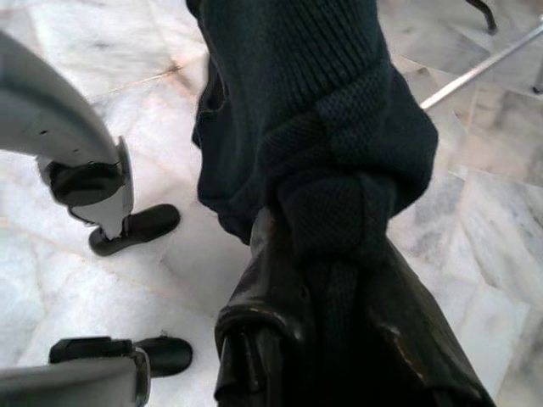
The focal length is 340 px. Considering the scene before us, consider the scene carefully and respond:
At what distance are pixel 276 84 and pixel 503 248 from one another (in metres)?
0.967

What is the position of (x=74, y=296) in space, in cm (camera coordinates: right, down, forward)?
(-39.4, 19.4, 67.8)

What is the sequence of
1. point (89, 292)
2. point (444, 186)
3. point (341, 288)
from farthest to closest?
point (444, 186) → point (89, 292) → point (341, 288)

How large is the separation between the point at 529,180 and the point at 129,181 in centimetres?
98.7

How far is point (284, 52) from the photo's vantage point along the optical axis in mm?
66

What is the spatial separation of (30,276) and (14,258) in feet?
0.180

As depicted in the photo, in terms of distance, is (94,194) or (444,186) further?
(444,186)

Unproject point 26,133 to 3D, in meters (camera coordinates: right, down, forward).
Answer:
(-0.211, -0.056, 0.293)

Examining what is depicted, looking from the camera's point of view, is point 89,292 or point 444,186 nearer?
point 89,292

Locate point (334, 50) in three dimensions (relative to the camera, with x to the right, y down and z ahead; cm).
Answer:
(1.1, -2.7, 6.2)

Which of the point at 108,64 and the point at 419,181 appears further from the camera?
the point at 108,64

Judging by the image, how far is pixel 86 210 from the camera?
468 millimetres

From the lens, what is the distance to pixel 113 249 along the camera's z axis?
2.281ft

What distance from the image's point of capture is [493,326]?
767 millimetres

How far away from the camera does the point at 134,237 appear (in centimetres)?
69.7

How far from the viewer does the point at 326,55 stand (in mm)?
63

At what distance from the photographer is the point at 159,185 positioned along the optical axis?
78.4cm

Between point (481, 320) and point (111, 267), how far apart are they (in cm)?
81.8

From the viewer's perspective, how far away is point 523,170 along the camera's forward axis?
3.007ft

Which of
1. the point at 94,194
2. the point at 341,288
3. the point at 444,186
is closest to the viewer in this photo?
the point at 341,288

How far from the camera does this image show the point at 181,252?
729mm

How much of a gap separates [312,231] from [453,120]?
1.037 metres

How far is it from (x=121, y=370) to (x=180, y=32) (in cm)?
90.9
